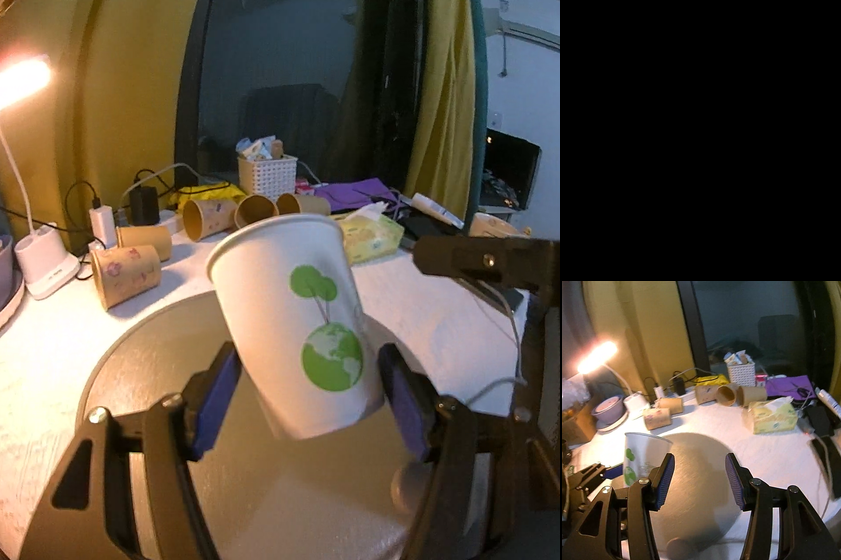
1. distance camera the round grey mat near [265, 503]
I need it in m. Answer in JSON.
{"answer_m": 0.129}
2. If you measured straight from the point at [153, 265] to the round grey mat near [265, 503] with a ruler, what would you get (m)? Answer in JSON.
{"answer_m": 0.276}
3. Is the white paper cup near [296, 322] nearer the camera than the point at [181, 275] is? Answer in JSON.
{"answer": true}
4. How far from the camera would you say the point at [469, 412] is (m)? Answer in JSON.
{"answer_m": 0.059}
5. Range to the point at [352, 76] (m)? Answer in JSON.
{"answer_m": 0.855}
